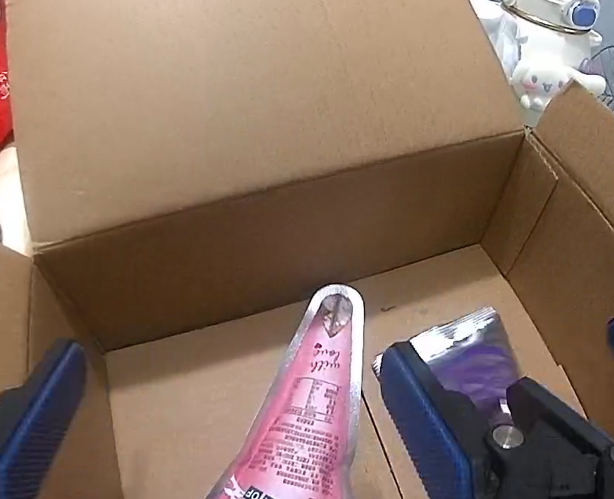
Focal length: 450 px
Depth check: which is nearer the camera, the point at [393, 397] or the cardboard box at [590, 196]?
the point at [393, 397]
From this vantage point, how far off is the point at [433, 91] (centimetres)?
Maybe 19.2 centimetres.
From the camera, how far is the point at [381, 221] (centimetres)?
Somewhere near 21.5 centimetres.
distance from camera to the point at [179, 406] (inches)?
Roughly 7.9 inches from the viewpoint.
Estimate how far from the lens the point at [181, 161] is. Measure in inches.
Roughly 6.5 inches.
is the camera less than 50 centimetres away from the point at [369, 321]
yes
